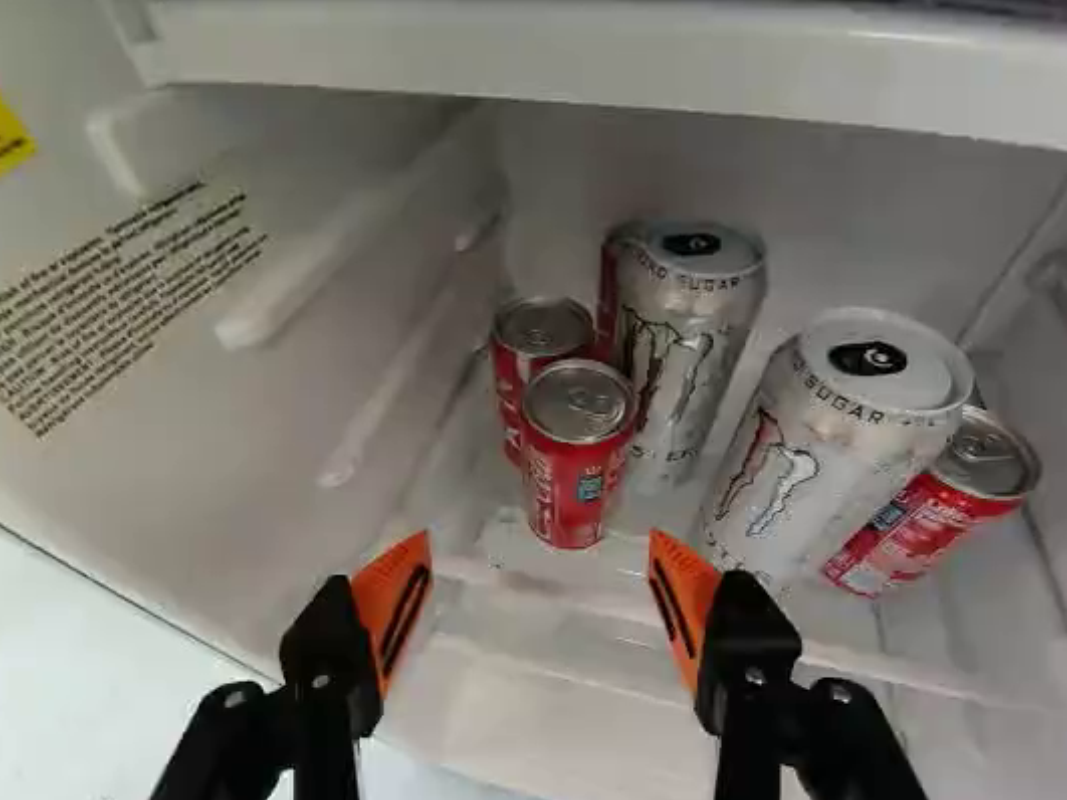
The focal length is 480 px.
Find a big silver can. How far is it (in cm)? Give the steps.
Location: (840, 443)
Edges: (762, 382), (882, 503)
Size in pixels = √((882 - 762)² + (503 - 382)²) = 170 px
Real size ≈ 6.2 cm
Distance from the camera = focal length · real size / size in pixels = 480 · 6.2 / 170 = 17.5 cm
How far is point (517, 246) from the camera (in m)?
0.421
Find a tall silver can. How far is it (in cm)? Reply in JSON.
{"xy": [686, 320], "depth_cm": 21.4}
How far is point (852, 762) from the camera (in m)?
0.100
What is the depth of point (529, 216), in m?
0.402
